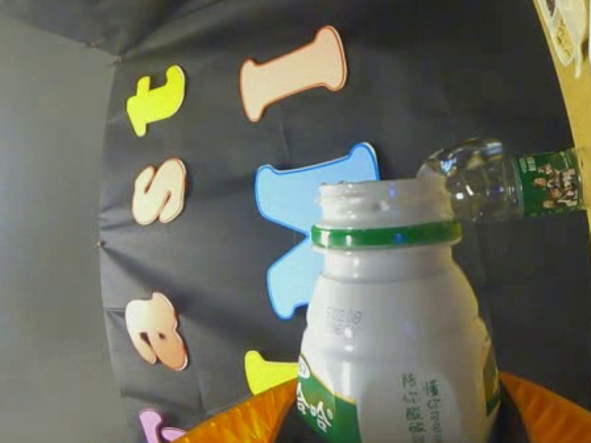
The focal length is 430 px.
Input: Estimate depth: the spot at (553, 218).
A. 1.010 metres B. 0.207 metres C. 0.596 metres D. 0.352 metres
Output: C
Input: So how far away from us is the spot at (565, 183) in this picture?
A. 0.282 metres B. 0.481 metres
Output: A
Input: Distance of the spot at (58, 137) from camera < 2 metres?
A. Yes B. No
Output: A
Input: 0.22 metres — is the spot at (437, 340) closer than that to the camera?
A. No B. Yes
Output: B
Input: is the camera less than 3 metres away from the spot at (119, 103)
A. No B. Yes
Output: B
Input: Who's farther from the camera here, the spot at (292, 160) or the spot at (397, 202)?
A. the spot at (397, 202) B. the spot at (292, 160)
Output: B
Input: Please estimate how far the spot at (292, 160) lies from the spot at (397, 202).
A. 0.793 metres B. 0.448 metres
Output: A
